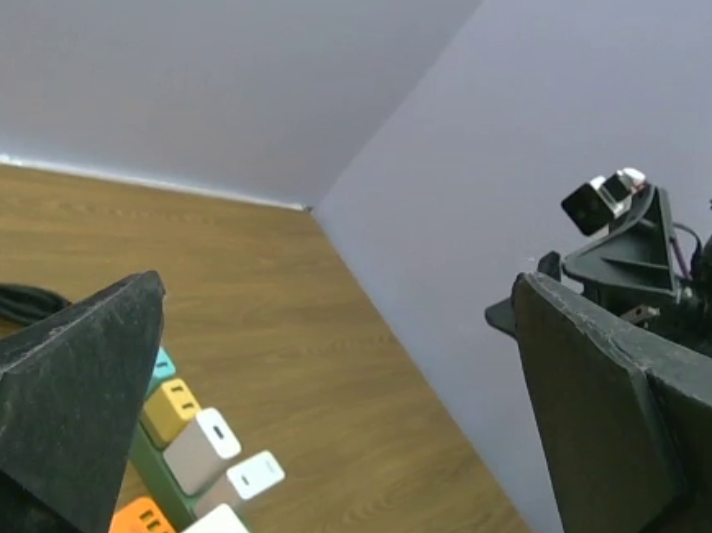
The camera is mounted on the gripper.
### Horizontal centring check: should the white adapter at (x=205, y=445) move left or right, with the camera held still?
right

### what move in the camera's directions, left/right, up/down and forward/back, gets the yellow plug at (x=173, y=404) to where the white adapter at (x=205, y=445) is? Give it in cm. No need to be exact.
right by 3 cm; down by 3 cm; back by 2 cm

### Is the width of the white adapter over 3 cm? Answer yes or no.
yes

